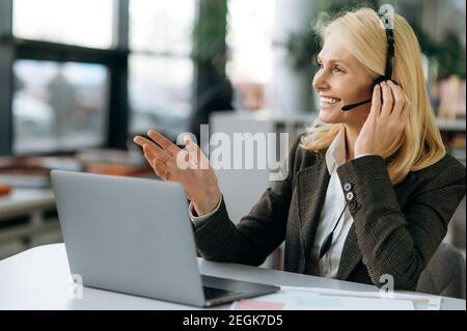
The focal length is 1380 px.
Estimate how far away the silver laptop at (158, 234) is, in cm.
230.0
